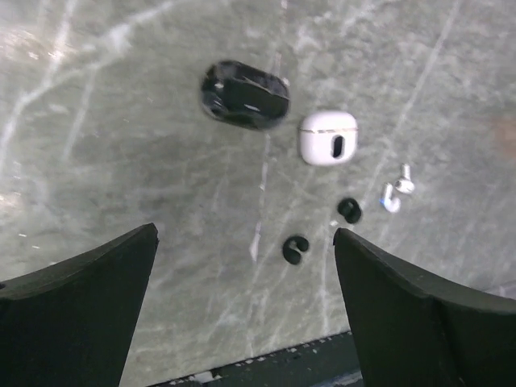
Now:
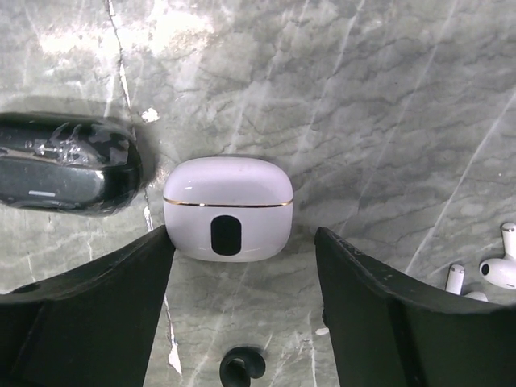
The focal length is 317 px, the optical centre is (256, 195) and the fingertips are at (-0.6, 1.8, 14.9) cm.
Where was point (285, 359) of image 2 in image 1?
[314, 245]
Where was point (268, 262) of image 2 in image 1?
[318, 176]
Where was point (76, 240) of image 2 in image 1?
[223, 152]
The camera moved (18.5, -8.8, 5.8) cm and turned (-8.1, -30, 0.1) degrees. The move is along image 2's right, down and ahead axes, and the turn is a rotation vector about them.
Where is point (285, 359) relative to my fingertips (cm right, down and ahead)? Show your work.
In image 1: (314, 245)
Lens distortion: small
With the camera's turn undone = (314, 245) rotated by (8.1, 30, -0.1) degrees = (523, 206)
Parallax in x = 523 - 285 = 238 px
Pixels from centre = 523 - 256 = 267 px
Depth = (focal length * move right - pixels from centre * move ahead) / parallax = (317 * 18.5 - 267 * 5.8) / 238 = (5864.5 - 1548.6) / 238 = 4315.9 / 238 = 18.1 cm
Right of the camera = (x - centre x) * depth / focal length = (285 - 256) * 18.1 / 317 = 1.7 cm
Down from the camera = (y - centre y) * depth / focal length = (359 - 195) * 18.1 / 317 = 9.4 cm
From the fingertips = (right, down, depth) - fingertips = (1.7, 9.4, 18.1) - (-0.6, 1.8, 14.9) = (2.3, 7.6, 3.2) cm
Between the fingers? no
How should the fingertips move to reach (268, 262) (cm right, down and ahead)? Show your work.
In image 1: (318, 176)
Lens distortion: small
With the camera's turn undone = (318, 176) rotated by (8.1, 30, -0.1) degrees = (537, 116)
Parallax in x = 537 - 268 = 269 px
Pixels from centre = 537 - 256 = 281 px
Depth = (focal length * move right - pixels from centre * move ahead) / parallax = (317 * 18.5 - 281 * 5.8) / 269 = (5864.5 - 1629.8) / 269 = 4234.7 / 269 = 15.7 cm
Right of the camera = (x - centre x) * depth / focal length = (268 - 256) * 15.7 / 317 = 0.6 cm
Down from the camera = (y - centre y) * depth / focal length = (262 - 195) * 15.7 / 317 = 3.3 cm
From the fingertips = (right, down, depth) - fingertips = (0.6, 3.3, 15.7) - (-0.6, 1.8, 14.9) = (1.2, 1.5, 0.8) cm
Between the fingers? maybe
